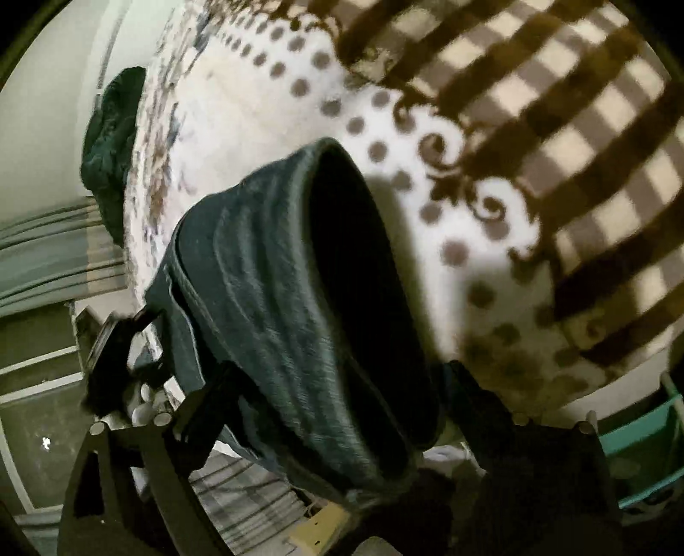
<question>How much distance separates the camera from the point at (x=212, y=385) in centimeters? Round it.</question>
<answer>About 9 cm.</answer>
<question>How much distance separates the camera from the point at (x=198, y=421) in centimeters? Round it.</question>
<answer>About 7 cm.</answer>
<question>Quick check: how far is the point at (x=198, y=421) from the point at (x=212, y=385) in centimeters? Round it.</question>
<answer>About 2 cm.</answer>
